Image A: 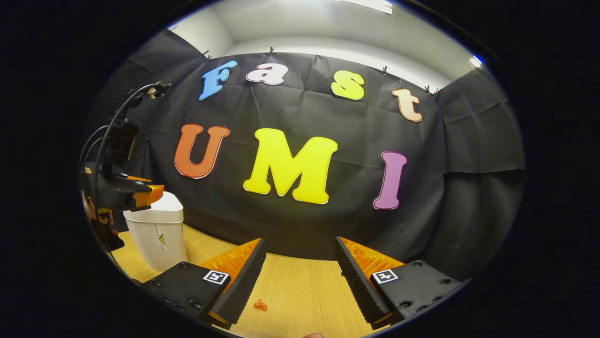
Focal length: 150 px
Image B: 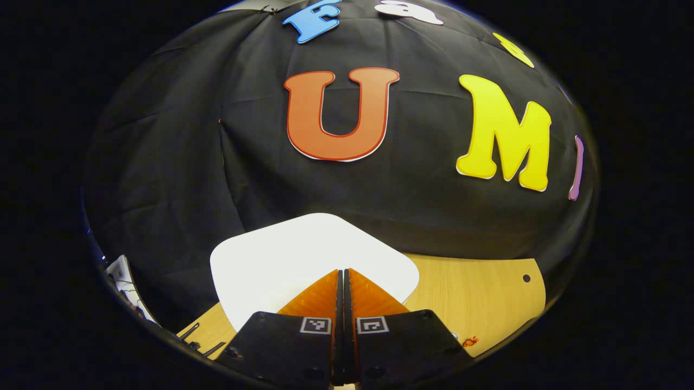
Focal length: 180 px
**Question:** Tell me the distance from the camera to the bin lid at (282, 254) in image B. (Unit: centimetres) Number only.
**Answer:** 18.8

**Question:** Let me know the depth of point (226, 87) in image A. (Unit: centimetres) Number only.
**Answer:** 67.8

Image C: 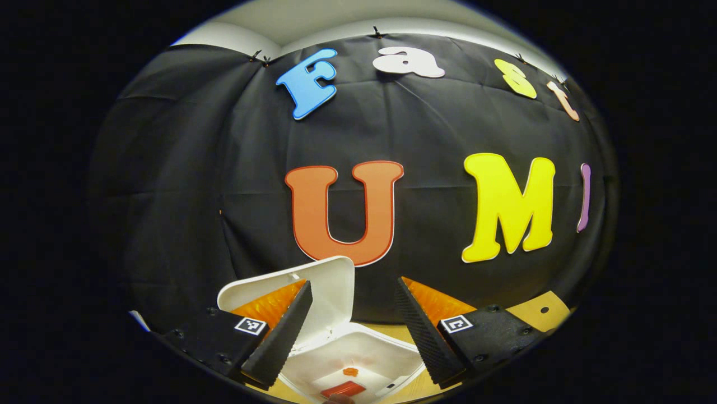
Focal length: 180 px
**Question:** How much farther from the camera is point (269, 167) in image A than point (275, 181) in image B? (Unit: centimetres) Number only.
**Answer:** 19.6

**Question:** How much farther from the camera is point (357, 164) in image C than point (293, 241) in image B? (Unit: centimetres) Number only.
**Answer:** 21.0

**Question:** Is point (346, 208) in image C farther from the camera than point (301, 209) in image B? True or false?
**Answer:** false

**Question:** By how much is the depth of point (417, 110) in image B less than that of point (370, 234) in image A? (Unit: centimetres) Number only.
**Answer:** 39.7

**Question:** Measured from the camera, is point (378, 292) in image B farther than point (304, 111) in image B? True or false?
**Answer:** false

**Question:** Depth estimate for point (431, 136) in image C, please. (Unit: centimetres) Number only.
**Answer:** 36.6

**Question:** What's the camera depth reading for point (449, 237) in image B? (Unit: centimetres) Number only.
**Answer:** 41.0

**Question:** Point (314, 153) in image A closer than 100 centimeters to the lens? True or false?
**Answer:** true

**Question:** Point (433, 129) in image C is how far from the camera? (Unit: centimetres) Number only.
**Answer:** 36.3

